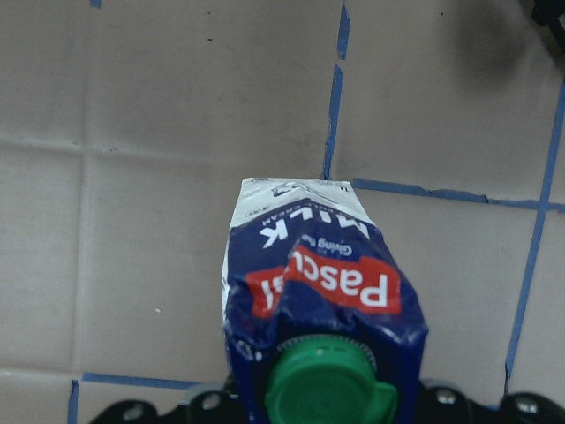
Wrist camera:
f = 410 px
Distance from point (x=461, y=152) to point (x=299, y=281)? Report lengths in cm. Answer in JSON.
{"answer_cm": 35.6}
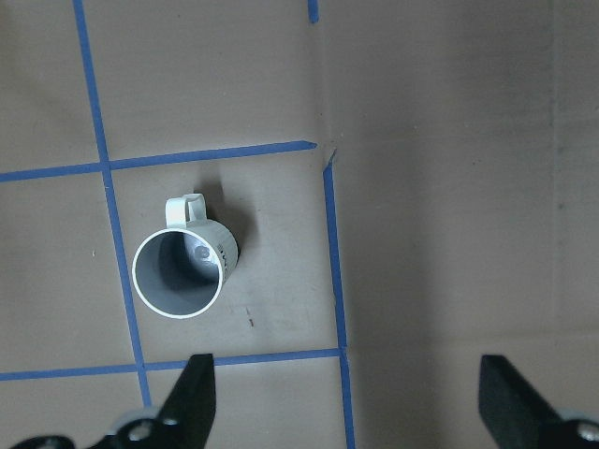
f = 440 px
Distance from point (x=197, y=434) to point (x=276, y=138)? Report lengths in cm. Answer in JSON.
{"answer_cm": 37.9}
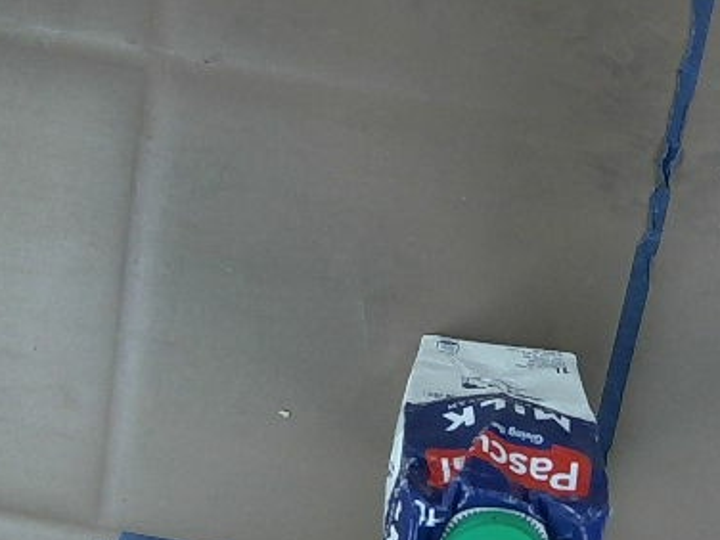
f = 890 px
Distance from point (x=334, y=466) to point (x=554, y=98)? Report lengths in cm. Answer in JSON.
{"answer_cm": 20.6}
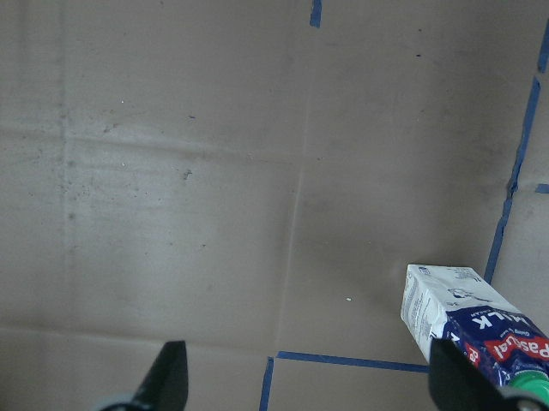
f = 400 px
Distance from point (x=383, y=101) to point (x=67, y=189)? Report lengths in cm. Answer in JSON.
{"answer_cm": 35.3}
